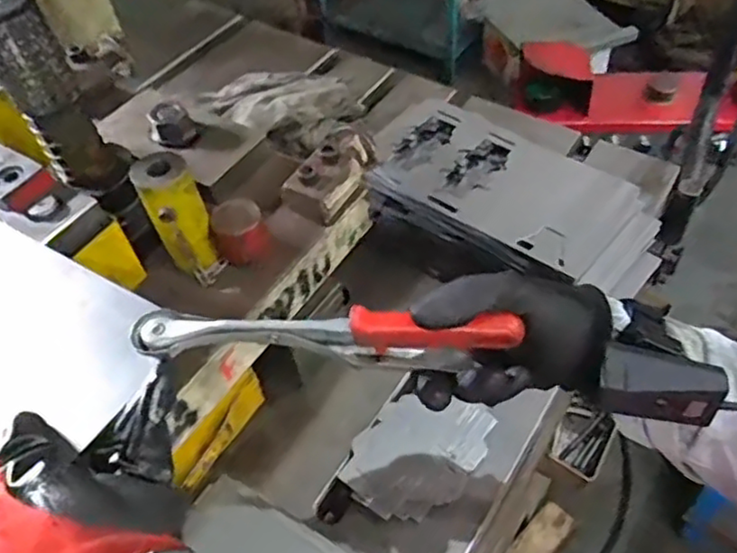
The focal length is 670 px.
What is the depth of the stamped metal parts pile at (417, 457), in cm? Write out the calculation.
Edges: (459, 402), (383, 518)
Real span across the line of sight ≈ 11.7 cm
Apparent span = √((459 − 383)² + (518 − 402)²) = 139 px
Depth = focal length × real span / apparent span = 670 × 11.7 / 139 = 56.4 cm
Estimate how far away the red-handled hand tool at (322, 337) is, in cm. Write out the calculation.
Edges: (134, 325), (520, 345)
Real span across the line of sight ≈ 22.0 cm
Apparent span = √((520 − 134)² + (345 − 325)²) = 387 px
Depth = focal length × real span / apparent span = 670 × 22.0 / 387 = 38.1 cm
